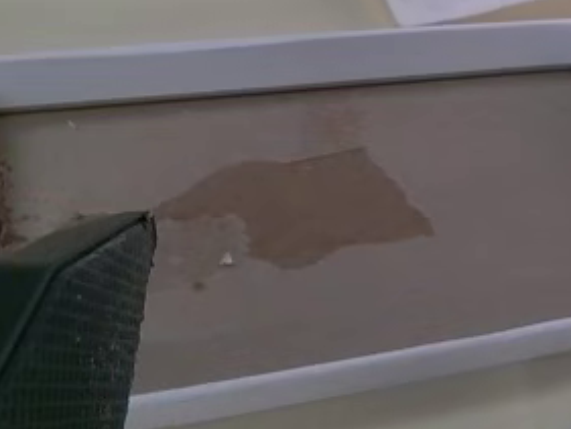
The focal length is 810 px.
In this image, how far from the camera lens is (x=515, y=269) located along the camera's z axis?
213mm

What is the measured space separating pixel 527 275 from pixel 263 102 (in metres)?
0.09

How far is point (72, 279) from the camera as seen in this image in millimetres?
77

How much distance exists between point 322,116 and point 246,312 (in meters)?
0.07

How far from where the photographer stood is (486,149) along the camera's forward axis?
0.773 feet

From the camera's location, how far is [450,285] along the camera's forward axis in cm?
20.9

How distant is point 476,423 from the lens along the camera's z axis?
7.50 inches

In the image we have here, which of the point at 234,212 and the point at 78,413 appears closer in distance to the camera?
the point at 78,413

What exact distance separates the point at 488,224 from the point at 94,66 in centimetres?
11.6

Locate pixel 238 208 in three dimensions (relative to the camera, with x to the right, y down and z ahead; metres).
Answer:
(-0.012, -0.002, 0.217)

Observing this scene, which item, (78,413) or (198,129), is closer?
(78,413)

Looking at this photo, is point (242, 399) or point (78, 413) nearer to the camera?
point (78, 413)

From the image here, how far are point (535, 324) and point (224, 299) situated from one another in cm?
7.7

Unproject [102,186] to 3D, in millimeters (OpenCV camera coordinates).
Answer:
(-48, -8, 216)

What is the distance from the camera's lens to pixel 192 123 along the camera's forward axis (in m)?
0.23

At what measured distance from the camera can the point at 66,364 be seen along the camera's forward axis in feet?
0.25

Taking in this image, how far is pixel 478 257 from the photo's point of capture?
215 mm

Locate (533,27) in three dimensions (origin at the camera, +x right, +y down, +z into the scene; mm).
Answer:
(77, -58, 242)

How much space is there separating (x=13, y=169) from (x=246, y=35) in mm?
79

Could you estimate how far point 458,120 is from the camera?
0.24 metres

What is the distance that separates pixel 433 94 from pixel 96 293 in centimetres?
18.0
